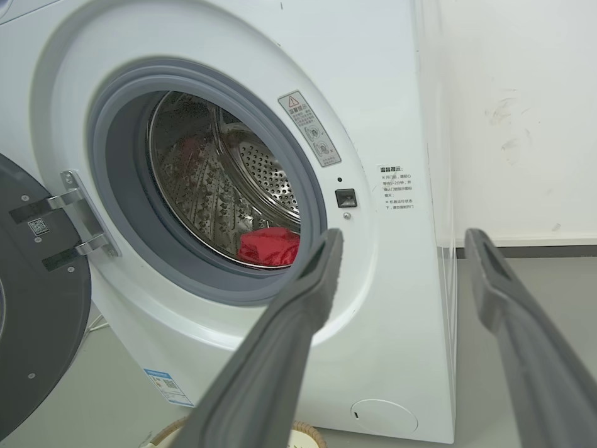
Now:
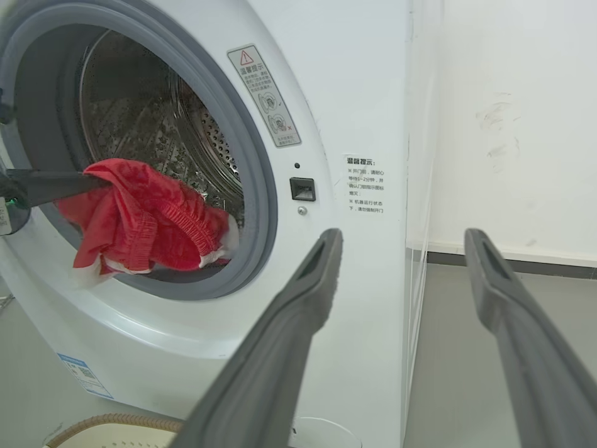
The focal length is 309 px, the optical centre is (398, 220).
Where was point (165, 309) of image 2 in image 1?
[237, 317]
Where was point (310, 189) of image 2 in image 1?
[352, 197]
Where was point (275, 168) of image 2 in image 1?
[322, 184]
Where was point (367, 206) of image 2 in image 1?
[400, 204]
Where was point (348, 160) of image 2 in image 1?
[381, 169]
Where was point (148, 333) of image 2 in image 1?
[223, 339]
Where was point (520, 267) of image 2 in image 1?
[549, 252]
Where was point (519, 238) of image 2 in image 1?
[543, 224]
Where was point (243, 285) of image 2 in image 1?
hidden
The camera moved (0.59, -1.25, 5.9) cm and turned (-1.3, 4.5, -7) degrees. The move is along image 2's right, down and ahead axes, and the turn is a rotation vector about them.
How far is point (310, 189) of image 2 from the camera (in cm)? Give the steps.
Same point in image 1: (352, 197)
Lens distortion: small
With the camera's turn undone = (352, 197) rotated by (1.3, -4.5, 7) degrees = (330, 183)
Disparity in x = 330 - 310 = 20 px
Pixels from centre = 330 - 398 = -68 px
Depth = (focal length × move right - pixels from centre × move ahead) / disparity = (309 × 0.59 - (-68) × 5.9) / 20 = (182.31 - (-401.2)) / 20 = 583.51 / 20 = 29.2 cm
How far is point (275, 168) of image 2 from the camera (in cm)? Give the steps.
Same point in image 1: (322, 184)
Lens distortion: small
With the camera's turn undone = (322, 184) rotated by (1.3, -4.5, 7) degrees = (301, 165)
Disparity in x = 301 - 275 = 26 px
Pixels from centre = 301 - 398 = -97 px
Depth = (focal length × move right - pixels from centre × move ahead) / disparity = (309 × 0.59 - (-97) × 5.9) / 26 = (182.31 - (-572.3)) / 26 = 754.61 / 26 = 29.0 cm
